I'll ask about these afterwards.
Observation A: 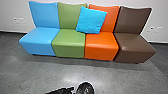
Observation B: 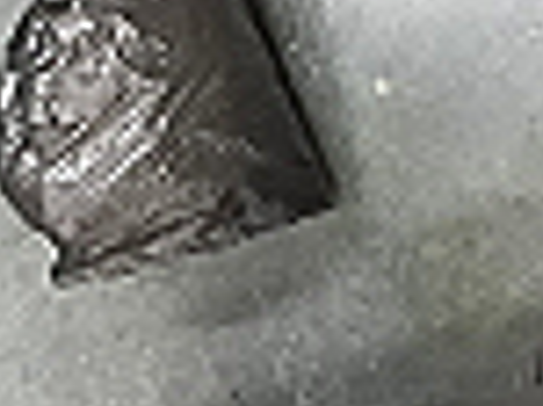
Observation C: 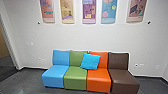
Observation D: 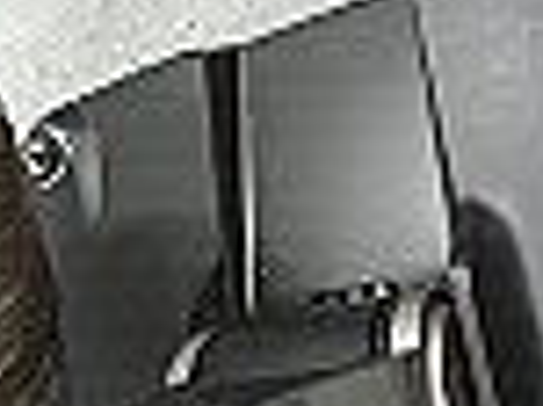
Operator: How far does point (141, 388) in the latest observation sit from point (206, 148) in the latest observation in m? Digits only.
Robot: 0.197
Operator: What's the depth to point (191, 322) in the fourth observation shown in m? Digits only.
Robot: 0.493
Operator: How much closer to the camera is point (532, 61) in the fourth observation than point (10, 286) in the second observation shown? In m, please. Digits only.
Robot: 0.681
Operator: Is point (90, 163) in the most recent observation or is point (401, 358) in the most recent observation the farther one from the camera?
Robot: point (90, 163) in the most recent observation
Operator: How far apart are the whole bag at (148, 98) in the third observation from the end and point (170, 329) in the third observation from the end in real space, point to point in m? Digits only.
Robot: 0.385
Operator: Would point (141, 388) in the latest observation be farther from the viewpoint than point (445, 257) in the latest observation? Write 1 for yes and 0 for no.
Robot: 1
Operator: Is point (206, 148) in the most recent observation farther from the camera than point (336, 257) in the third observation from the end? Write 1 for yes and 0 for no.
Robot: 0
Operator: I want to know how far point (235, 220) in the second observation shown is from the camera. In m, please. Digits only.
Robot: 0.607
